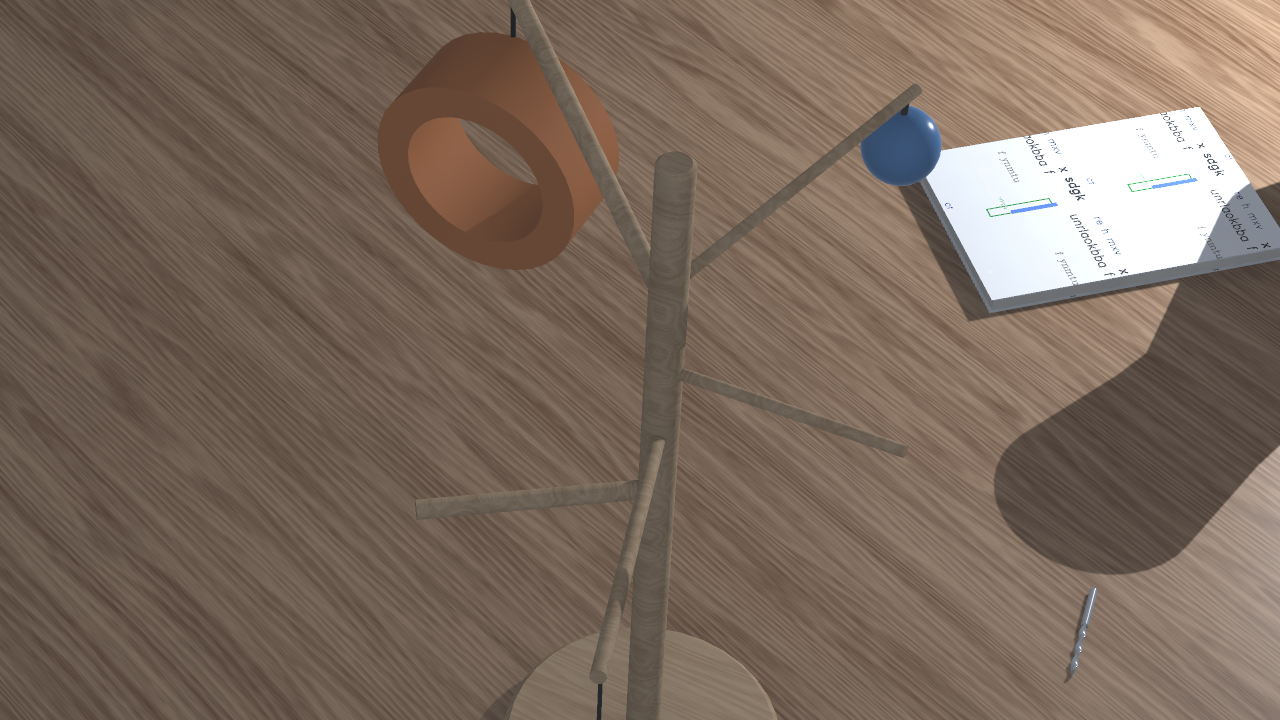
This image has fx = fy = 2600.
(1) how far is the ball at x=903, y=148 from the point at x=1189, y=179 in real life
I need it in m. Roughly is fine.
Solution: About 0.6 m.
(2) Could you check which is nearer to the camera, the point at x=1216, y=230 or the ball at x=903, y=148?
Solution: The ball at x=903, y=148.
(3) Compute the depth of the book at x=1099, y=209 in camera coordinates. I need it in m. Roughly is fine.
Solution: About 1.8 m.
(4) What's the camera's distance to the point at x=1189, y=179? I need it in m. Roughly is fine.
Solution: About 1.8 m.
(5) Judging from the image, how far is the point at x=1063, y=392 from the point at x=1216, y=230? I need it in m. Roughly is fine.
Solution: About 0.2 m.
